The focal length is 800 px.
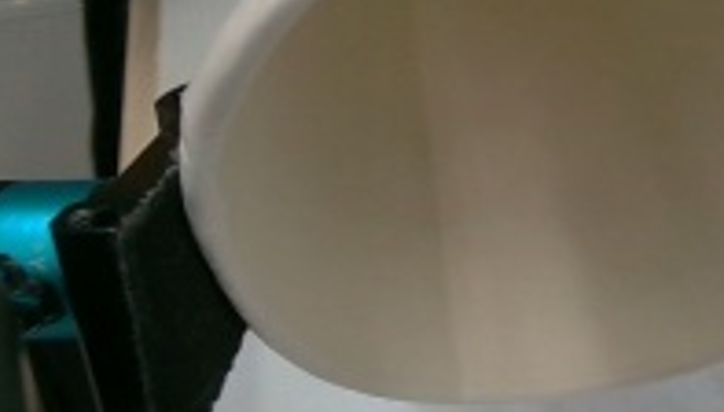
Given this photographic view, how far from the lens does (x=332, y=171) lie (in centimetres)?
9.8

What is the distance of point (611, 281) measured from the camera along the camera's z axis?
0.363 ft

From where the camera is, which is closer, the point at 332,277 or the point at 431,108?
the point at 332,277

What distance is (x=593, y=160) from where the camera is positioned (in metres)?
0.118

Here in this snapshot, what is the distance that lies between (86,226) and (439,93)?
0.200 feet

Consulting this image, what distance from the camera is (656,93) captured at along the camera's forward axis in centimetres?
11.2

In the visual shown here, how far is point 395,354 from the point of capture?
99 millimetres

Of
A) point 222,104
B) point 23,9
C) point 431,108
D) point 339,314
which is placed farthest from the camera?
point 23,9

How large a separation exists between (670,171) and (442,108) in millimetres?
36

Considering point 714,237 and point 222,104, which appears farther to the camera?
point 714,237

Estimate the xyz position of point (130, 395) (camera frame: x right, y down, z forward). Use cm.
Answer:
(-2.2, 1.8, 8.4)

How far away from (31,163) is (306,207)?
1.175 meters

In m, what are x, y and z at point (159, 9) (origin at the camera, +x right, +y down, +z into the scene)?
(-0.076, -0.077, 0.322)

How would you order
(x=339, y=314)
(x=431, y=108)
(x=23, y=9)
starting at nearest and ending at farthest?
(x=339, y=314) < (x=431, y=108) < (x=23, y=9)

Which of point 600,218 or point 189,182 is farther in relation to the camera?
point 600,218

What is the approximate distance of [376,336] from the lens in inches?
3.86

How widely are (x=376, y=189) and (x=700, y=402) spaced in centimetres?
12.8

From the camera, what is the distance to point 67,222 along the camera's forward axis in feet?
0.259

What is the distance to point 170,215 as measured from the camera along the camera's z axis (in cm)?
8.3

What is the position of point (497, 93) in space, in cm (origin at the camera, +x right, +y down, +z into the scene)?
(2.2, -1.8, 12.6)

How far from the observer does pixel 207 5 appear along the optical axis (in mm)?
319

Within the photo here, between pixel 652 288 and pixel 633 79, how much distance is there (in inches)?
1.25
